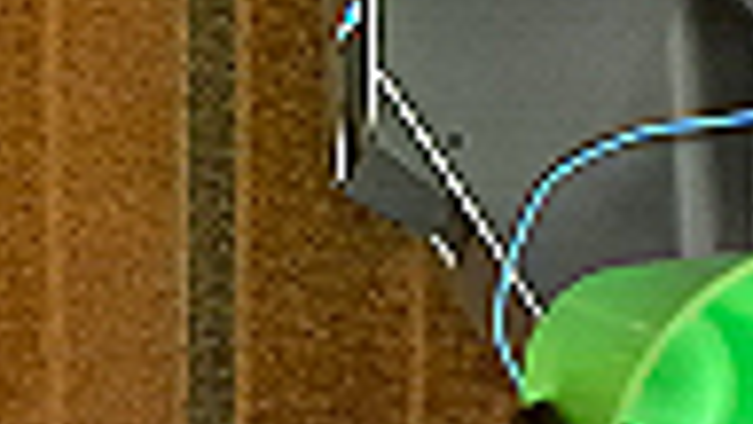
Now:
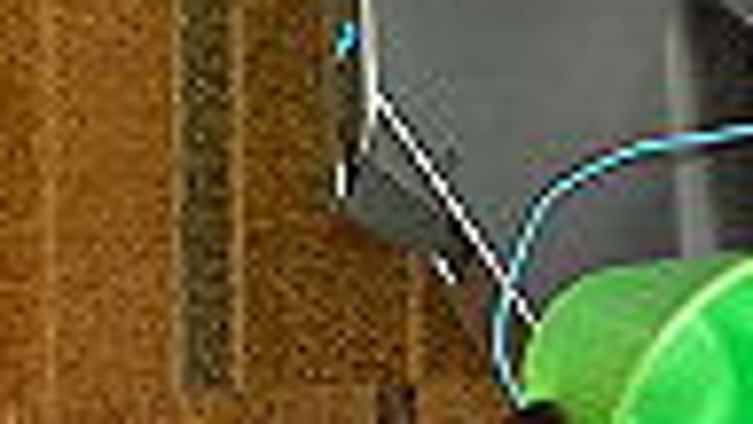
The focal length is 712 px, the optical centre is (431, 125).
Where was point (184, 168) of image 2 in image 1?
[188, 354]
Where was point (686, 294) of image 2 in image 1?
on the gripper
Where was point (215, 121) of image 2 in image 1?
[219, 307]
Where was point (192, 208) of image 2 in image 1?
[196, 392]
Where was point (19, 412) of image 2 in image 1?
out of view
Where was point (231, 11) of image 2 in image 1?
[235, 199]
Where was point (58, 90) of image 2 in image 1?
[64, 282]
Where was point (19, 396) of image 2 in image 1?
out of view
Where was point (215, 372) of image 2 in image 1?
out of view
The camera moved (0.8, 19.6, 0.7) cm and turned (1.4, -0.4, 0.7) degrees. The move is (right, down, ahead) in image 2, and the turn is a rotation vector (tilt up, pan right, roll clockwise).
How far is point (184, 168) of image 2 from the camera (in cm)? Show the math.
Match in image 1: (188, 354)
Lens distortion: small
Without the rotation = (188, 354) rotated by (-1.4, 0.4, -0.7) degrees = (194, 376)
Disparity in y = 376 - 168 = 208 px
Pixels from centre = 376 - 125 = 251 px
Depth = (focal length * move down - pixels from centre * move ahead) / disparity = (712 * 19.6 - 251 * 0.7) / 208 = (13955.2 - 175.7) / 208 = 13779.5 / 208 = 66.2 cm
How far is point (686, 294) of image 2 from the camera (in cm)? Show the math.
Match in image 1: it moves with the camera, so can't triangulate
Depth by eye ≈ 14.2 cm
